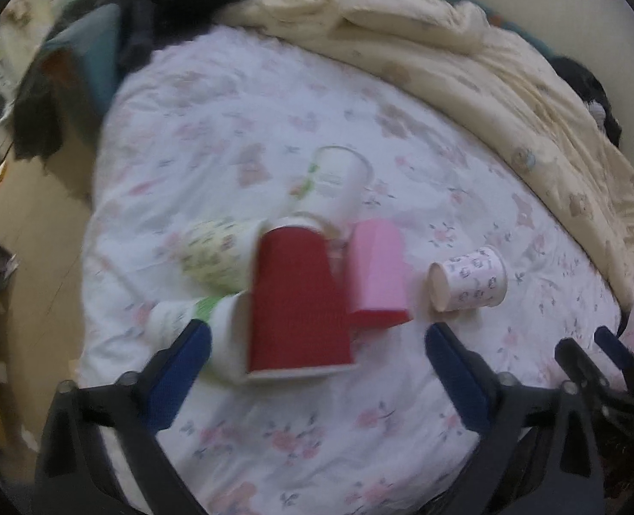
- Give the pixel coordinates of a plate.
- Can't see any plate.
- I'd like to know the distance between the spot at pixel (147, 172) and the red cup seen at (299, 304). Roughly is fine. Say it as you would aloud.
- Twenty-six centimetres.
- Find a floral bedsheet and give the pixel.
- (316, 436)
